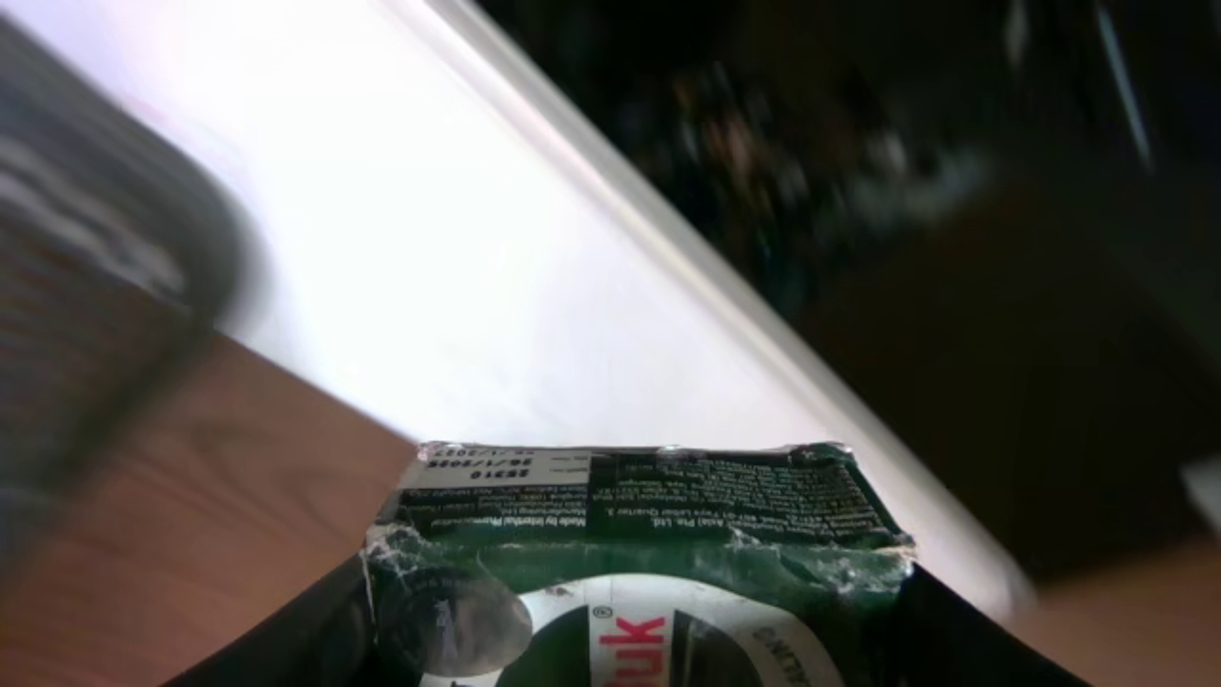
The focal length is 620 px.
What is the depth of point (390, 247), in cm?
50.9
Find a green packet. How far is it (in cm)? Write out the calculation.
Location: (668, 565)
Edge pixels: (365, 564), (910, 564)
Apparent size = 910 - 365 = 545 px
True size ≈ 6.1 cm
Depth = focal length × true size / apparent size = 620 × 6.1 / 545 = 6.9 cm
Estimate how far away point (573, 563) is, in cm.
6.6
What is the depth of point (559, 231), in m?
0.50
